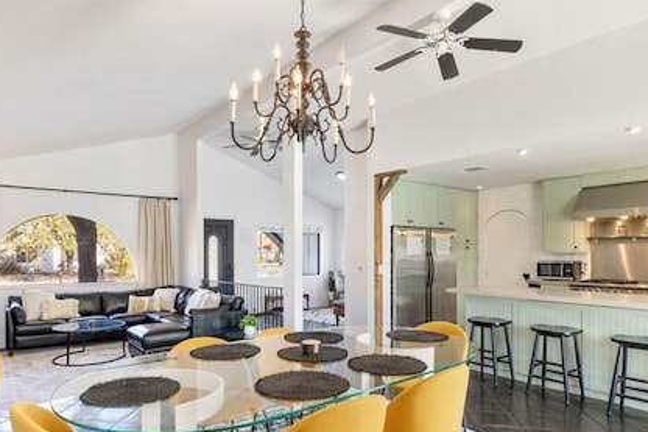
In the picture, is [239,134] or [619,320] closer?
[619,320]

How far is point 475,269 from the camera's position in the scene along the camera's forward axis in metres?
7.26

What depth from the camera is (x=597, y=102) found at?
13.2ft

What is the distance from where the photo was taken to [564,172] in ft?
19.3

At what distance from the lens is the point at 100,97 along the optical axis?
16.1ft

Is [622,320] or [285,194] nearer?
[622,320]

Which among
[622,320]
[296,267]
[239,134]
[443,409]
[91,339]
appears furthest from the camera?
[239,134]

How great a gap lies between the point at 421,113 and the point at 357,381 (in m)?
3.99

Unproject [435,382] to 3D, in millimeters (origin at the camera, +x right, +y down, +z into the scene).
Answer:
(504, 760, 2051)

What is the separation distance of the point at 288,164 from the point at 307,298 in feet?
18.0

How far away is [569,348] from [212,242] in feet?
22.6

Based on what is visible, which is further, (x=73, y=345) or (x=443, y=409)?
(x=73, y=345)

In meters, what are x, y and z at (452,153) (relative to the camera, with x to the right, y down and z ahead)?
(1.39, -0.66, 5.14)

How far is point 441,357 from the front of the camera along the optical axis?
2.50m

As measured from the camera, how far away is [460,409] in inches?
86.3

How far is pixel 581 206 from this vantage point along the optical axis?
5.90 m

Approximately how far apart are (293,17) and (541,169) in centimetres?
359

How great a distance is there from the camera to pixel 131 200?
787 cm

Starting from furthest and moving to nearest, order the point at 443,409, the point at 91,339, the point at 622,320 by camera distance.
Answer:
the point at 91,339
the point at 622,320
the point at 443,409

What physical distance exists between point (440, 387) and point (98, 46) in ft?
11.2

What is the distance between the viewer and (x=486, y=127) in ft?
15.8

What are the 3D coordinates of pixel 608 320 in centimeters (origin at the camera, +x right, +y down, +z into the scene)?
(247, 92, 402)

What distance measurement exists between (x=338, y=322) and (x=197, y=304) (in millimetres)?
3211
